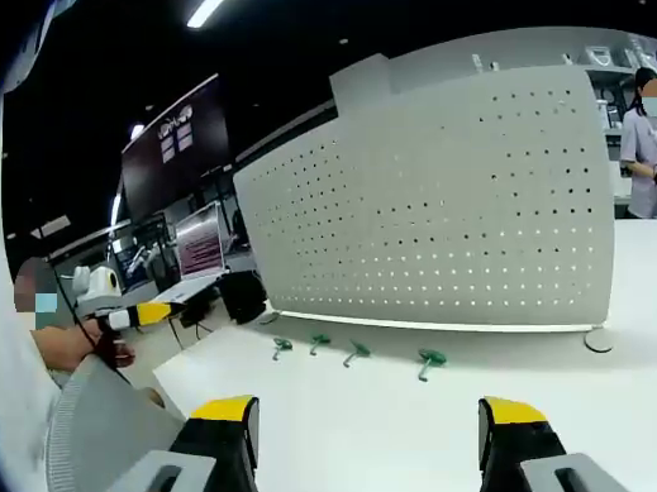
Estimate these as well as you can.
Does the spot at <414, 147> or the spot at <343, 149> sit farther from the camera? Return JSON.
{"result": "spot at <343, 149>"}
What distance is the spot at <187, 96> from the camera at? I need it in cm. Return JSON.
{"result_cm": 72.7}
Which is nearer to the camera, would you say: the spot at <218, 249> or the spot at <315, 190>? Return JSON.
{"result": "spot at <315, 190>"}
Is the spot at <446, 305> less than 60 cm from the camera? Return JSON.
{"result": true}
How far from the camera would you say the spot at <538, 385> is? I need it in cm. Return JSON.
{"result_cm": 20.2}
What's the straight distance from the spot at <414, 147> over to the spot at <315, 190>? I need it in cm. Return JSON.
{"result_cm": 19.6}
